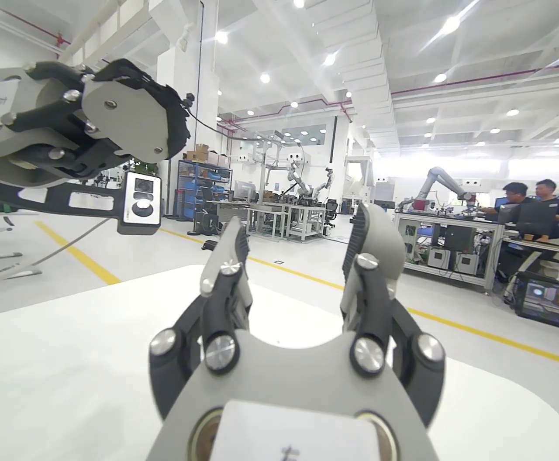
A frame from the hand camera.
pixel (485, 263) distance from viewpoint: 258.1 cm
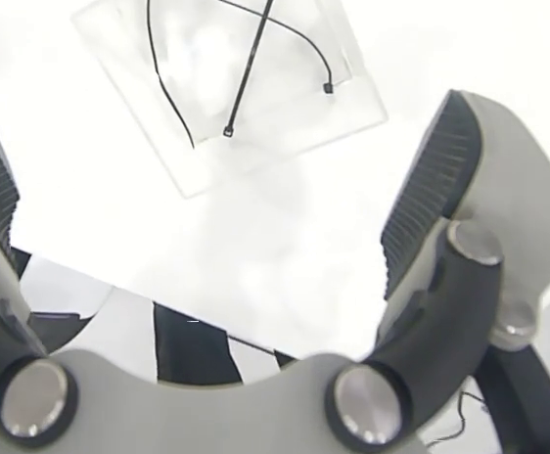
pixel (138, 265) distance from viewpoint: 27.6 cm
